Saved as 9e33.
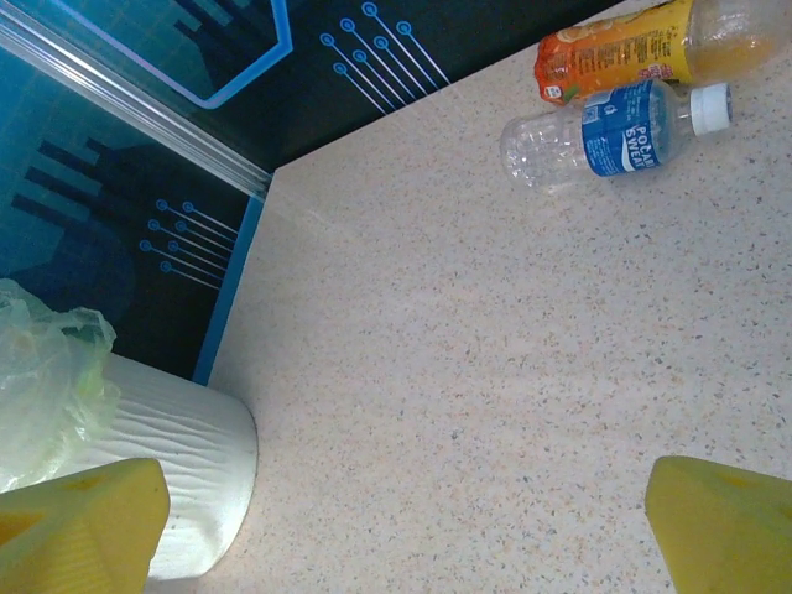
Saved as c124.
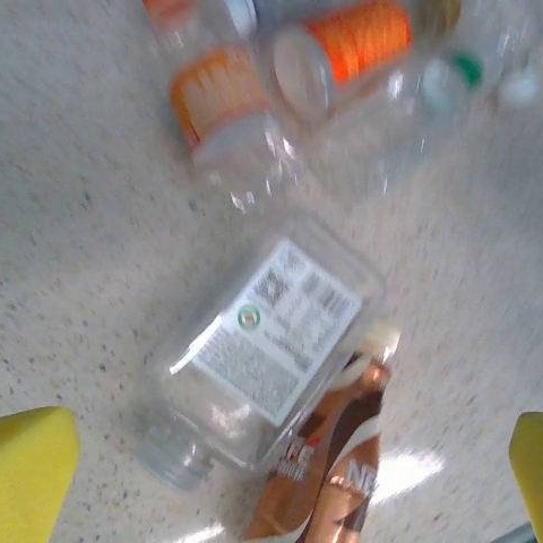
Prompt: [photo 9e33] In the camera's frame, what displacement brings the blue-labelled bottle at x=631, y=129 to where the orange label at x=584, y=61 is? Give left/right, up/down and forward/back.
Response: 0 inches to the left, 3 inches up, 2 inches forward

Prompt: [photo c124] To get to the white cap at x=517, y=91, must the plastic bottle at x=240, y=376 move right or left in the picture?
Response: right

